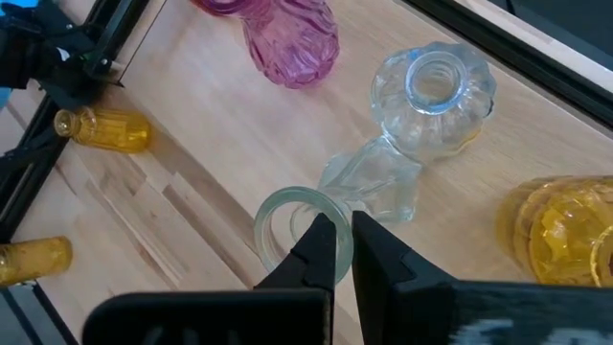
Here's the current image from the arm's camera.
In reality, the yellow vase at (105, 128) is 5.1 centimetres wide.
Depth-wise, of the pink vase at (290, 29) and the yellow vase at (105, 128), the nearer is the pink vase.
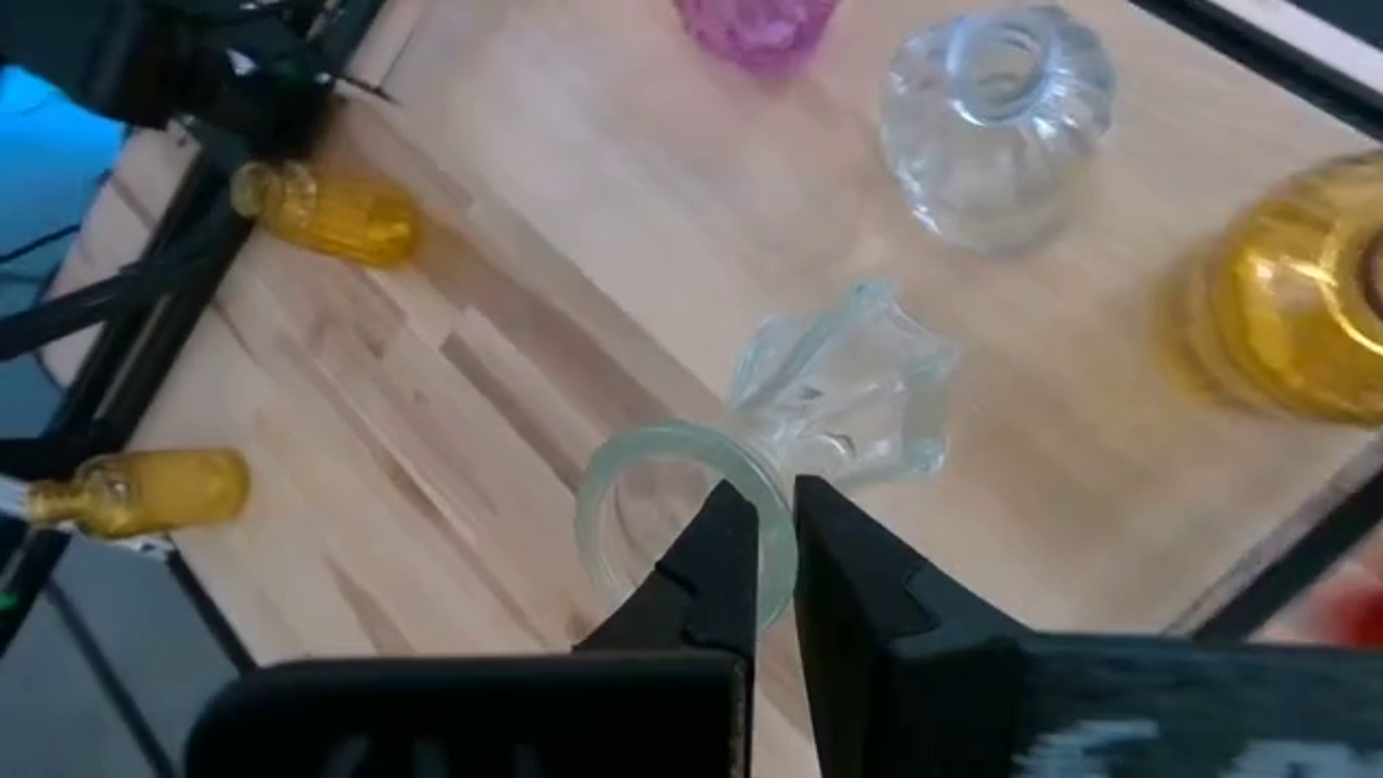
Depth-wise, of the pink vase at (761, 33) and the yellow vase at (348, 217), the nearer is the pink vase.
